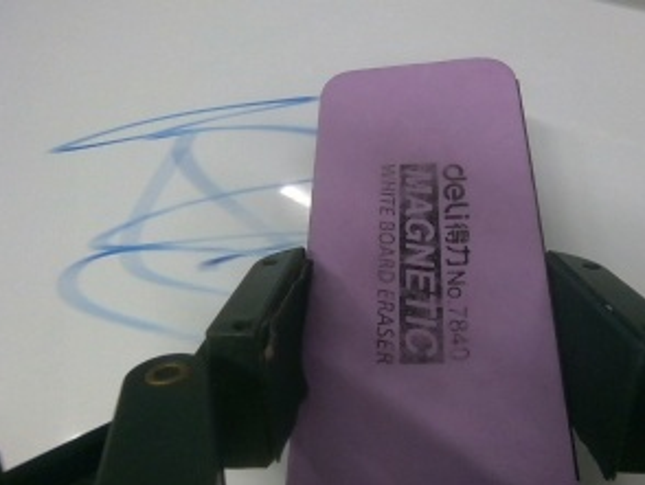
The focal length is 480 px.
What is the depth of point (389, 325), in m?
0.084
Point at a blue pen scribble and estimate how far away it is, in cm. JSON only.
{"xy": [119, 244], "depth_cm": 14.7}
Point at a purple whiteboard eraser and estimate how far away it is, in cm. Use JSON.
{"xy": [431, 444], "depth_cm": 7.6}
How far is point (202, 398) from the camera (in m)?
0.059
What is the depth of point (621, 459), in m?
0.070
